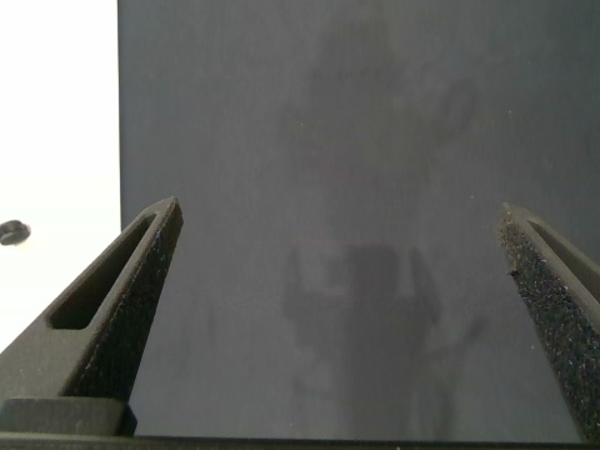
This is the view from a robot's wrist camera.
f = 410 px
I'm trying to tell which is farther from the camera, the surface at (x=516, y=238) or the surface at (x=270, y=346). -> Farther: the surface at (x=270, y=346)
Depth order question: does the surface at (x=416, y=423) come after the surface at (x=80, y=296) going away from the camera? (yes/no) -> yes
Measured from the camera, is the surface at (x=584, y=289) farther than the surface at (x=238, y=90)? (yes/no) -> no
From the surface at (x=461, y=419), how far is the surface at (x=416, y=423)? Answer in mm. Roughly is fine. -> The distance is about 37 mm.
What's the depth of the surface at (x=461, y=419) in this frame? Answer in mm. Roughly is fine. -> Around 336 mm.
